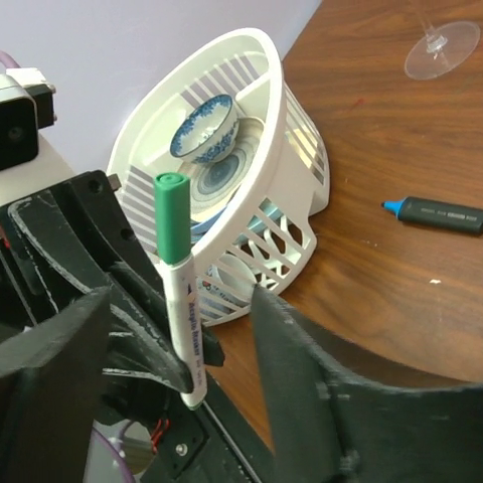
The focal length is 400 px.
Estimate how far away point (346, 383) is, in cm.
6.5
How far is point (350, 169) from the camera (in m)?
0.49
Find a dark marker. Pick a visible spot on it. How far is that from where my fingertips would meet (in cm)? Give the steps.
Where the fingertips would meet: at (179, 295), depth ≈ 14.9 cm
Dark marker: at (437, 213), depth ≈ 36.7 cm
Ahead = object depth − fingertip depth = 36.7 − 14.9 = 21.8 cm
Right of the fingertips ≈ 23.9 cm
Down from the fingertips ≈ -5.0 cm
Straight-line distance = √(ahead² + right² + down²) = √(21.8² + 23.9² + (-5.0)²) = 32.7 cm
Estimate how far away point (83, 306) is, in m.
0.12
